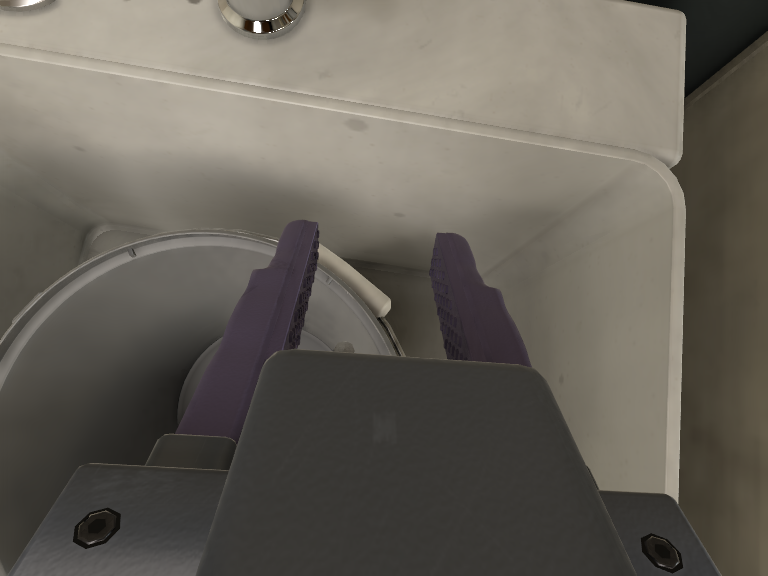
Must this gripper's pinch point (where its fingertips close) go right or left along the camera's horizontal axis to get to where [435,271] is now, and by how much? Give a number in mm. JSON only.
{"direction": "right", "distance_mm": 20}

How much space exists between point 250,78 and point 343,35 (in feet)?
0.212

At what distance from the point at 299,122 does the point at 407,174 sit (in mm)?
90

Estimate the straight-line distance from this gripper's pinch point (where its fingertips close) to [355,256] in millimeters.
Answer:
404

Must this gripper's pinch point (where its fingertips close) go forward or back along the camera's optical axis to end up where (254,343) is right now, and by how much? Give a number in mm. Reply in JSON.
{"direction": "back", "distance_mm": 68}

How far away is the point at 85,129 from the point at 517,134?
31.5cm

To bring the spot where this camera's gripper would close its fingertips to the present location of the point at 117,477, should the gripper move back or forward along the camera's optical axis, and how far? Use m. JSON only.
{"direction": "back", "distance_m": 0.109}

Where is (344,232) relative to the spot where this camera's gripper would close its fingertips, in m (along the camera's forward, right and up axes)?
(0.325, -0.039, 0.044)

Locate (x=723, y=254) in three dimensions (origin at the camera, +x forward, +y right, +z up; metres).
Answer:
(0.347, 0.252, 0.025)

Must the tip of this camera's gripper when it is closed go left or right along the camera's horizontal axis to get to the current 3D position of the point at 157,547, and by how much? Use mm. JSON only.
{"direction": "left", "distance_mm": 22}

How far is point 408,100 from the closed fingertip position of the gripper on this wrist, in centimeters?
15.9

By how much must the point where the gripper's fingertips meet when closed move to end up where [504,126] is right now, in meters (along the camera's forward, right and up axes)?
(0.123, 0.078, 0.086)

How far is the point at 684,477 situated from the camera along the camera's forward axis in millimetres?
352

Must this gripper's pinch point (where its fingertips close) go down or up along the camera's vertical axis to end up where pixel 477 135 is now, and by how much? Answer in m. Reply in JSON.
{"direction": "up", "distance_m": 0.080}

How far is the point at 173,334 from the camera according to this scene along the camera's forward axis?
463 mm

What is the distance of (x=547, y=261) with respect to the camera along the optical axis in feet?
1.468

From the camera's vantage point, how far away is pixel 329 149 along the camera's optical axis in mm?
331

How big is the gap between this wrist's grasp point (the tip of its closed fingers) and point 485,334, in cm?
6.8

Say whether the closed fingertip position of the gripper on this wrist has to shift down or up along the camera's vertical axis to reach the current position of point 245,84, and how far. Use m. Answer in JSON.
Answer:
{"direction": "up", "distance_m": 0.109}

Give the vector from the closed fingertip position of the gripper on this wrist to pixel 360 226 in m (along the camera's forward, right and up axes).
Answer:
(0.301, -0.021, 0.047)
